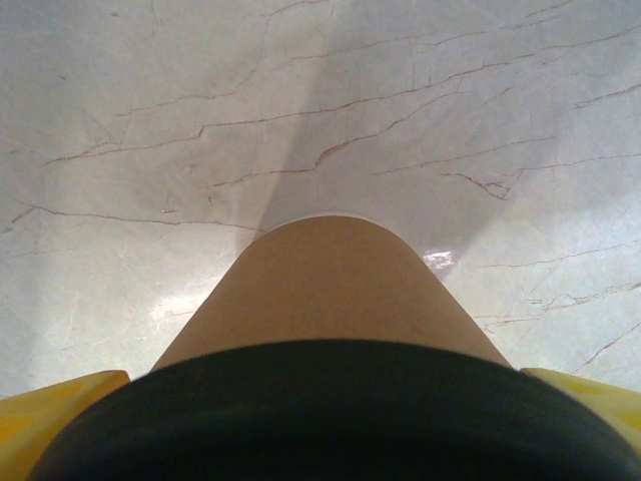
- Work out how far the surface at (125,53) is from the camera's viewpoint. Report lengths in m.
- 0.106 m
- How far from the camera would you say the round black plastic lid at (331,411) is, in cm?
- 4.4 cm
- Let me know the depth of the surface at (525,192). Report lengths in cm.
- 11.9 cm
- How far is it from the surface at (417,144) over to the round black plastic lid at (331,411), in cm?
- 8.9 cm
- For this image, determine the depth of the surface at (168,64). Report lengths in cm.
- 10.7 cm
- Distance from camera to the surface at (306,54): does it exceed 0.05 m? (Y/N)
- Y
